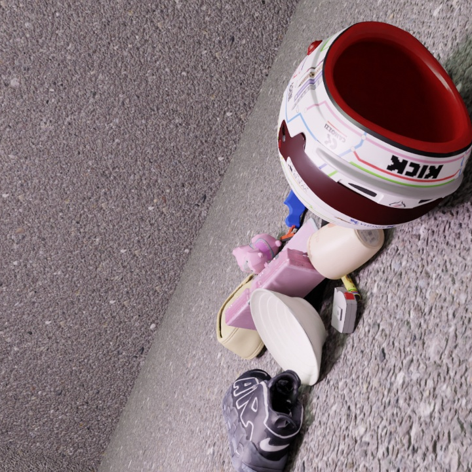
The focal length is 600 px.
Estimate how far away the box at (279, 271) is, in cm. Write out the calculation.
Edges: (316, 226), (226, 324)
Actual span ≈ 23.2 cm
Apparent span = √((316 − 226)² + (324 − 226)²) = 133 px
Distance = focal length × actual span / apparent span = 600 × 23.2 / 133 = 104.7 cm
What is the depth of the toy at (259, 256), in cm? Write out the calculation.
Edges: (238, 266), (279, 241)
Actual span ≈ 11.4 cm
Apparent span = √((279 − 238)² + (266 − 241)²) = 48 px
Distance = focal length × actual span / apparent span = 600 × 11.4 / 48 = 142.5 cm
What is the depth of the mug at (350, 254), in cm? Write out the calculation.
Edges: (306, 246), (382, 246)
Actual span ≈ 11.8 cm
Apparent span = 382 − 306 = 76 px
Distance = focal length × actual span / apparent span = 600 × 11.8 / 76 = 93.2 cm
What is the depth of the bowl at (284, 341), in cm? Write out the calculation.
Edges: (257, 288), (314, 384)
Actual span ≈ 17.9 cm
Apparent span = √((314 − 257)² + (384 − 288)²) = 112 px
Distance = focal length × actual span / apparent span = 600 × 17.9 / 112 = 95.9 cm
